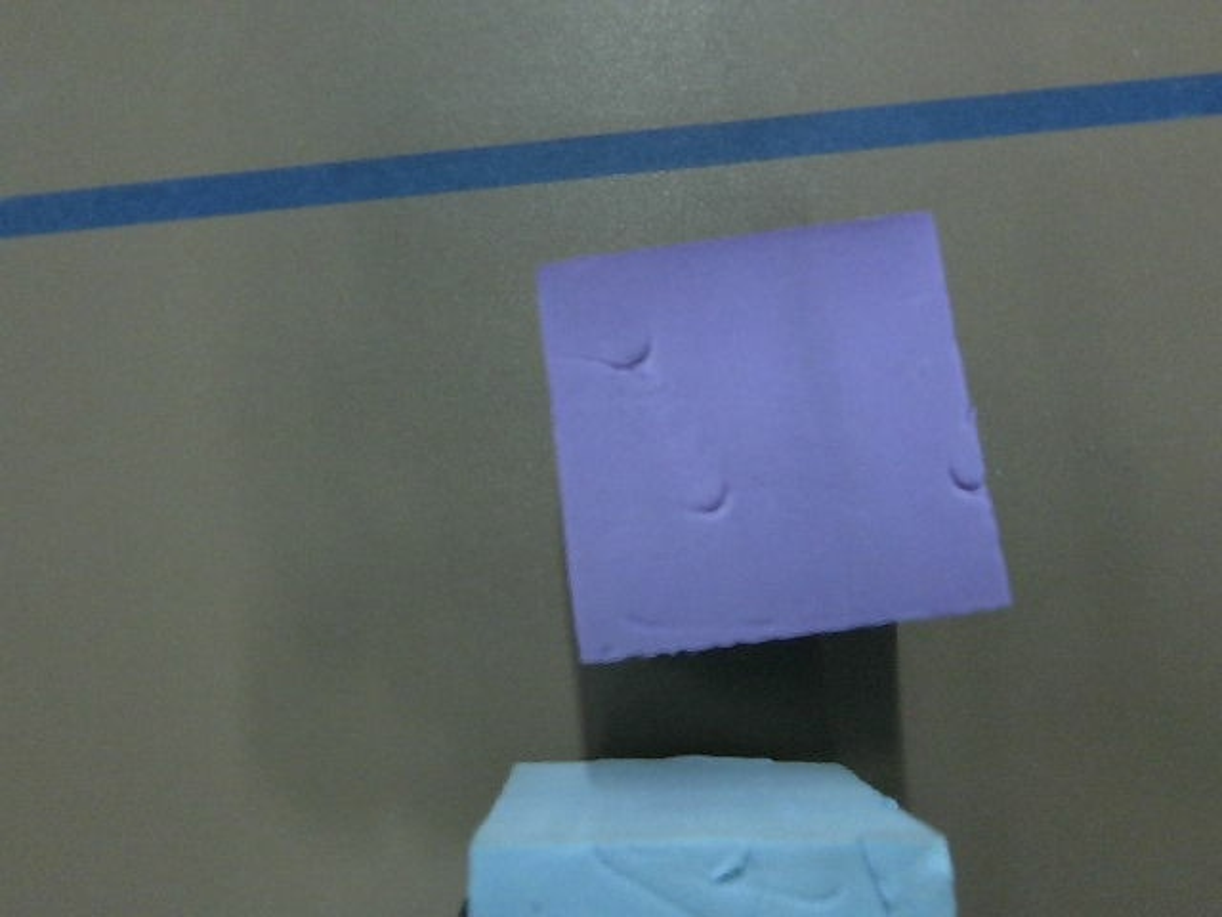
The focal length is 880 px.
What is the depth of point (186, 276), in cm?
20.1
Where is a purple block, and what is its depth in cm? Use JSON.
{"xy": [764, 442], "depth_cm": 12.7}
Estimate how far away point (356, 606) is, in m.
0.19
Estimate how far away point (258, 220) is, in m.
0.20
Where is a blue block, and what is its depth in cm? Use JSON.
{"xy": [707, 841], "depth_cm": 11.9}
